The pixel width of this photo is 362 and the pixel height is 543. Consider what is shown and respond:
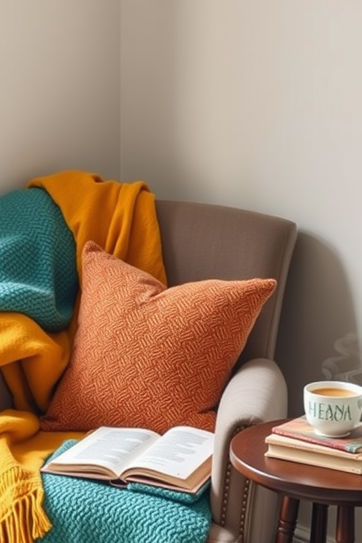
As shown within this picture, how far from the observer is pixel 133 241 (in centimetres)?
261

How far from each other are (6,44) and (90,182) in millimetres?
385

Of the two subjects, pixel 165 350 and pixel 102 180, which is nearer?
pixel 165 350

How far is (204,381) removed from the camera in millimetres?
2278

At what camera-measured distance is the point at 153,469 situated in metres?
1.94

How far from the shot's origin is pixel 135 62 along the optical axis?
9.57ft

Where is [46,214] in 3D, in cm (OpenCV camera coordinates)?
(-31, -13, 257)

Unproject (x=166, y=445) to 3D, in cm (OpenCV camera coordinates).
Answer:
(-3, 33, 207)

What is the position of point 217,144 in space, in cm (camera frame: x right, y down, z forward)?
(9, -31, 273)

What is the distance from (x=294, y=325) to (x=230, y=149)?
0.46m

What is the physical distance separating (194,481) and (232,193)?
0.95 metres

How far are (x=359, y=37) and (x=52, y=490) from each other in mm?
1141

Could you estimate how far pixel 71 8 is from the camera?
111 inches

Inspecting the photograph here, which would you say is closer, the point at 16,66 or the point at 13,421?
the point at 13,421

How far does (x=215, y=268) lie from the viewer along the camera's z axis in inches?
100

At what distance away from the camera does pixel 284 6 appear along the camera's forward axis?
251 cm

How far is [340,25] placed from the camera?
7.86 feet

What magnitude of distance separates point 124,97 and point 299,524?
1.21m

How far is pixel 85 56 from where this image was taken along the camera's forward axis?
2.87 metres

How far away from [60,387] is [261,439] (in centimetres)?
63

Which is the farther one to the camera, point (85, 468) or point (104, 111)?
point (104, 111)
